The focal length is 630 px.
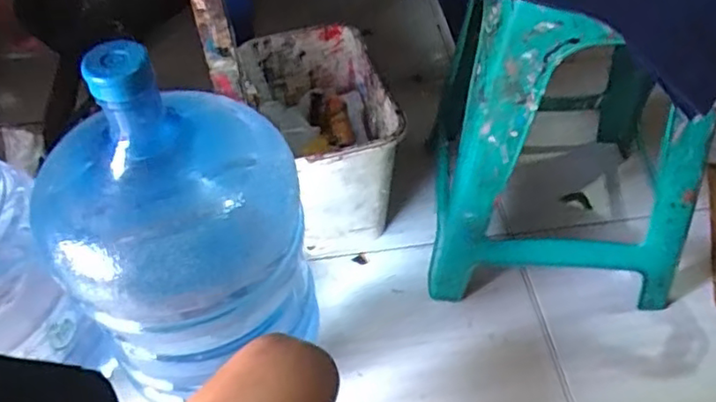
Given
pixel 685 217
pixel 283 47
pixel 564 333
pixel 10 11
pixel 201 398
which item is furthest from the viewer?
pixel 10 11

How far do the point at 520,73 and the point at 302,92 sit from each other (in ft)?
1.562

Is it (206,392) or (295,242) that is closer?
(206,392)

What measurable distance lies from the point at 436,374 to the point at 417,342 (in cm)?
5.6

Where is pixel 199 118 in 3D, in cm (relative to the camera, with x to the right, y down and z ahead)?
(-16.0, -8.3, 63.4)

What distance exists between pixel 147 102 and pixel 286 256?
0.216 metres

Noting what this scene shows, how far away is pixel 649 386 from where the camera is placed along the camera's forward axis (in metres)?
0.831

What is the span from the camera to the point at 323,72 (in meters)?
1.021

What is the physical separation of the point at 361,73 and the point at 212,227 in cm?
48.2

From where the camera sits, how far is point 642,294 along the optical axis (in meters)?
0.894

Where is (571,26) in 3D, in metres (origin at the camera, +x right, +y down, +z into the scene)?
(0.206, -0.169, 0.607)

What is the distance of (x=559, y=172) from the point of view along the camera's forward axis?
3.591 feet

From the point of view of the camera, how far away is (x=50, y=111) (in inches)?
51.25

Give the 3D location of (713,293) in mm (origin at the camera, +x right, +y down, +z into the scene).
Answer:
(520, 135, 919)

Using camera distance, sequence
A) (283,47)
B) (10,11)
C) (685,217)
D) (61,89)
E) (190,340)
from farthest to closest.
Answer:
(61,89), (10,11), (283,47), (685,217), (190,340)

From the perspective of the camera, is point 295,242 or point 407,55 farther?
point 407,55

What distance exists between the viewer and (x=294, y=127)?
92.8 cm

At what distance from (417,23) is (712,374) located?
35.90 inches

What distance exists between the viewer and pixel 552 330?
0.883 meters

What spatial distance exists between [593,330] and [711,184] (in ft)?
1.229

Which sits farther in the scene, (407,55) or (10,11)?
(407,55)

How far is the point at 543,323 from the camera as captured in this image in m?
0.884

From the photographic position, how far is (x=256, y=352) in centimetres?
59.5
